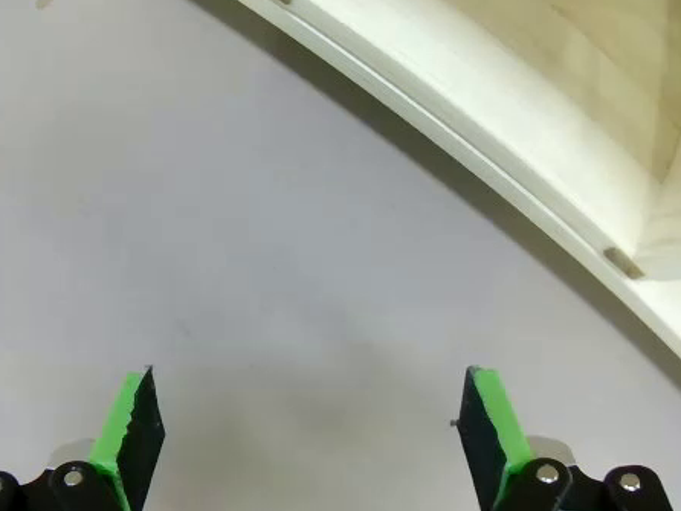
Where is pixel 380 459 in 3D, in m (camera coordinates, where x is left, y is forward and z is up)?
(-0.020, 0.254, -0.098)

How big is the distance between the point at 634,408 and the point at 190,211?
27.0 cm

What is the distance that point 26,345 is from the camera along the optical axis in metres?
0.226

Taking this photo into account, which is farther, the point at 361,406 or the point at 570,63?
the point at 361,406

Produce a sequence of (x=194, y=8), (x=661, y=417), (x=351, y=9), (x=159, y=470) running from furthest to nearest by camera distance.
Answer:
(x=661, y=417) → (x=194, y=8) → (x=159, y=470) → (x=351, y=9)

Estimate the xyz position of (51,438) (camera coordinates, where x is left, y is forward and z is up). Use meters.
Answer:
(0.132, 0.223, -0.087)

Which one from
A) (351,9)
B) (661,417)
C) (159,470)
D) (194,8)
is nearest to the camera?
(351,9)

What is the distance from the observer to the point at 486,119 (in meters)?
0.208

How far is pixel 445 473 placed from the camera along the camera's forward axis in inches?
10.21

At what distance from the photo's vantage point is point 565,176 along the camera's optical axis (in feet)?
0.696

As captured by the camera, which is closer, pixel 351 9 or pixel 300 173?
pixel 351 9

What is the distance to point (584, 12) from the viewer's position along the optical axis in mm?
225

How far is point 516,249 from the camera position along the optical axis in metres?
0.281

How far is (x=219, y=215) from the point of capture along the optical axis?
0.826 ft

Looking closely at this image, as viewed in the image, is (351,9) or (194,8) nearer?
(351,9)

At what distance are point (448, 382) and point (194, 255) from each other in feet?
0.446

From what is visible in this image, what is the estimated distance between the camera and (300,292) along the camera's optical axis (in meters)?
0.255

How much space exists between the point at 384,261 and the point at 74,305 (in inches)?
5.81

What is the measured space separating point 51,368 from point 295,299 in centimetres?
11.9

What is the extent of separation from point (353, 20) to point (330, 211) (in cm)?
9.4

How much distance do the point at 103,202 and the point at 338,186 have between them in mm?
112

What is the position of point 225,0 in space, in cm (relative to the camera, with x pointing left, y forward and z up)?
(5.9, 26.4, 13.3)

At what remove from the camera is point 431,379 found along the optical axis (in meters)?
0.263
